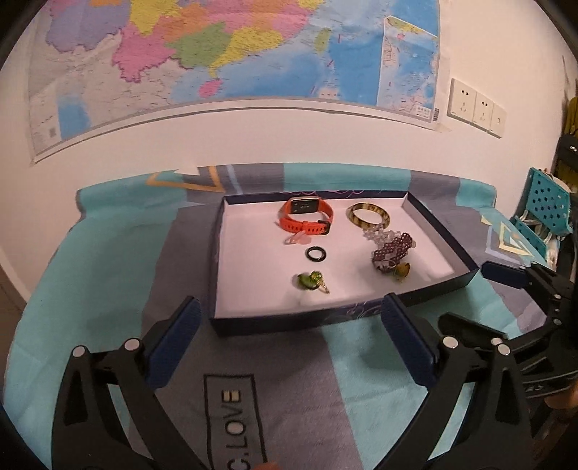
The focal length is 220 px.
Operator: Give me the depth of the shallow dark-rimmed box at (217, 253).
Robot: about 8.4 inches
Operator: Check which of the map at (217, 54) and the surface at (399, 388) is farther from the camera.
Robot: the map at (217, 54)
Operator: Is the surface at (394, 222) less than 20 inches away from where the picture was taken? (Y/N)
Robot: Y
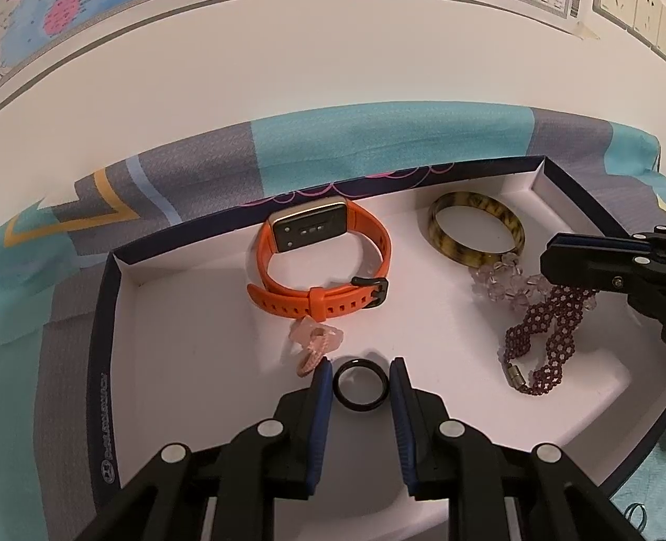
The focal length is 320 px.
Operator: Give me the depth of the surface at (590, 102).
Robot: about 9.9 inches
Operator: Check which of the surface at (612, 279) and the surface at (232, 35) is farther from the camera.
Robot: the surface at (232, 35)
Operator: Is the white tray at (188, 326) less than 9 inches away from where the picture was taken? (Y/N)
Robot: Y
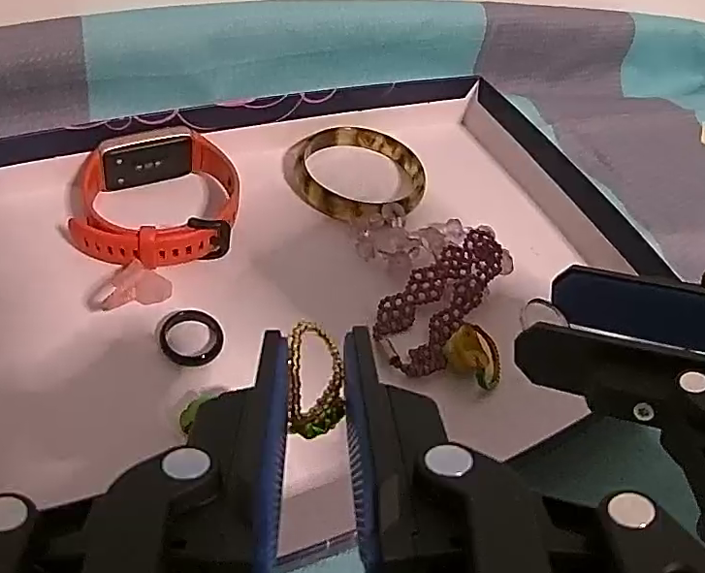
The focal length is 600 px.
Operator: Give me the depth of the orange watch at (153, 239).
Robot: about 8.2 inches
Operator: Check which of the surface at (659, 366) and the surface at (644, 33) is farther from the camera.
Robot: the surface at (644, 33)
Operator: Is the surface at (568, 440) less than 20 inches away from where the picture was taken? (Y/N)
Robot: Y
